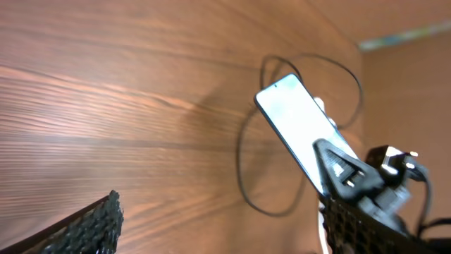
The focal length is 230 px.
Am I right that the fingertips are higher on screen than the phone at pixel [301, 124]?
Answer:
No
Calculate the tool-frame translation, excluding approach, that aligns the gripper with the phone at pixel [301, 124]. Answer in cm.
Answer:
Right 10.0 cm / down 5.9 cm
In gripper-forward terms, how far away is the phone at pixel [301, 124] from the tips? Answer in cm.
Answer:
20.5 cm
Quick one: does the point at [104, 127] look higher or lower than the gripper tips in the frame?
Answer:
Higher
